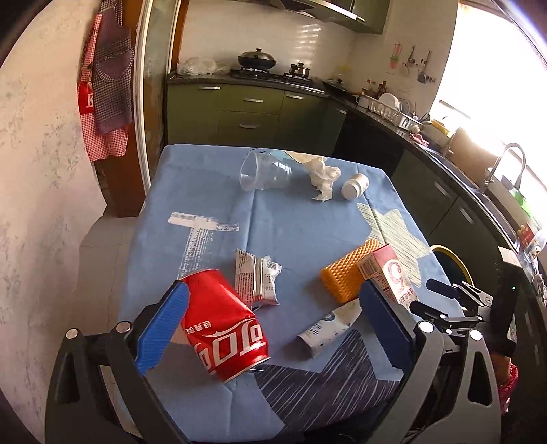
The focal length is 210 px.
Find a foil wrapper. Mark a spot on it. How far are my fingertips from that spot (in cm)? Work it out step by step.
Where the fingertips would meet: at (270, 280), depth ≈ 13.1 cm
Foil wrapper: at (256, 278), depth ≈ 24.3 cm
Forward = object depth − fingertip depth = 24.3 − 13.1 = 11.2 cm
Right of the fingertips ≈ -1.7 cm
Down from the fingertips ≈ 2.8 cm
Total distance = √(forward² + right² + down²) = √(11.2² + (-1.7)² + 2.8²) = 11.7 cm
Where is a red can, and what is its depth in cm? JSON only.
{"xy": [222, 324], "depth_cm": 17.8}
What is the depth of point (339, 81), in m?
1.52
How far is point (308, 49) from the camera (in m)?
1.50
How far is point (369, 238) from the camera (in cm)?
37.6
